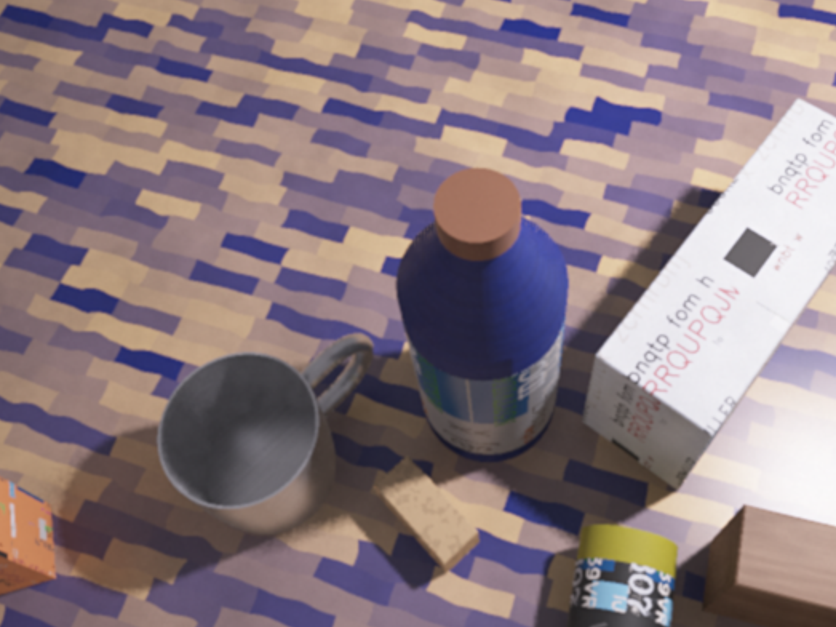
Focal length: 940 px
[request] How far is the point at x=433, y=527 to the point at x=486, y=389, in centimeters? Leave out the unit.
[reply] 9.5
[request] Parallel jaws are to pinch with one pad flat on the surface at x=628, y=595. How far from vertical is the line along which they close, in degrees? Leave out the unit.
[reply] 3
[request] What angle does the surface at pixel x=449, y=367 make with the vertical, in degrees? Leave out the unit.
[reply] 0
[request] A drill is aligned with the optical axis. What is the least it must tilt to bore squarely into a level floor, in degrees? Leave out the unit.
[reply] 25
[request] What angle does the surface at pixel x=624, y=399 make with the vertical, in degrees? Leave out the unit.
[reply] 0
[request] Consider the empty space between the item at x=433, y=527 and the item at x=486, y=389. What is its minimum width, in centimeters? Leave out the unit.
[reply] 2.0
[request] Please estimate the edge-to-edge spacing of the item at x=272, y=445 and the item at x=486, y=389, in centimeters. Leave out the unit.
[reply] 2.4
